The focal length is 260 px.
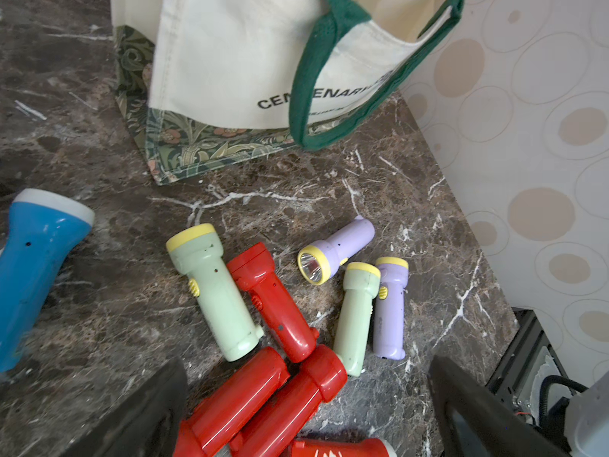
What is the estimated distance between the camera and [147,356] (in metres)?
0.226

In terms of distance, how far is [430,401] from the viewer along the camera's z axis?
0.354m

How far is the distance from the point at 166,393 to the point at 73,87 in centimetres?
32.9

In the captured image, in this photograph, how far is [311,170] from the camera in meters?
0.386

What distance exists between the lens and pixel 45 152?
0.786 feet

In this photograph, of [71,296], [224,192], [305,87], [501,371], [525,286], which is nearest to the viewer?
[305,87]

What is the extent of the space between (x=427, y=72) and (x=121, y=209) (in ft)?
2.228

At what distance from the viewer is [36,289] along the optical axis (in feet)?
0.606

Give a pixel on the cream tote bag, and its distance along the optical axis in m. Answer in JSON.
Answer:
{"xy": [222, 79], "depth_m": 0.188}

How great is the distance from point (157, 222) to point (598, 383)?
0.474 meters

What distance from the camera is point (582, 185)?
0.454 meters

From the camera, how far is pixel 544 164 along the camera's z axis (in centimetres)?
48.6

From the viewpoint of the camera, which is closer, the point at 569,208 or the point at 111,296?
the point at 111,296

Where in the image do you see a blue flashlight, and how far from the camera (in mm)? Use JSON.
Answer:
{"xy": [24, 277], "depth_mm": 180}

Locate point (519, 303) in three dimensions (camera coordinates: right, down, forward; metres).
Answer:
(0.493, 0.161, 0.579)

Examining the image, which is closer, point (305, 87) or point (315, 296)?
point (305, 87)

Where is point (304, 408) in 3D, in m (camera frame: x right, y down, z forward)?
(0.000, 0.157, 0.239)

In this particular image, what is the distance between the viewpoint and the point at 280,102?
0.215m

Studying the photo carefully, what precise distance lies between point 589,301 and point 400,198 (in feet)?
1.373
